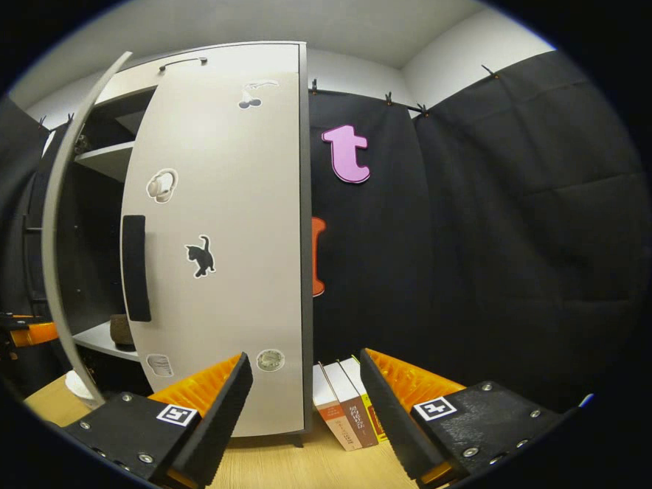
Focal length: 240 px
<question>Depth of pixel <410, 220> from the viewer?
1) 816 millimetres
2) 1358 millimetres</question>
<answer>1</answer>
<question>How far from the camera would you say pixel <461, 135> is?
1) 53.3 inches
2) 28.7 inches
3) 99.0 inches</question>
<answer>2</answer>
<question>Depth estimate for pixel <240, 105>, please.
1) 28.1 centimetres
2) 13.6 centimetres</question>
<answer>1</answer>
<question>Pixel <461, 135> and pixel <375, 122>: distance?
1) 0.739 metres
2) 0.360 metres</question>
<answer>2</answer>
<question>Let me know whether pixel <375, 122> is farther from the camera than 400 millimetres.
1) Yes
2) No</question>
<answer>1</answer>
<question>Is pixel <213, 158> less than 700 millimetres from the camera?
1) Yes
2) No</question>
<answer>1</answer>
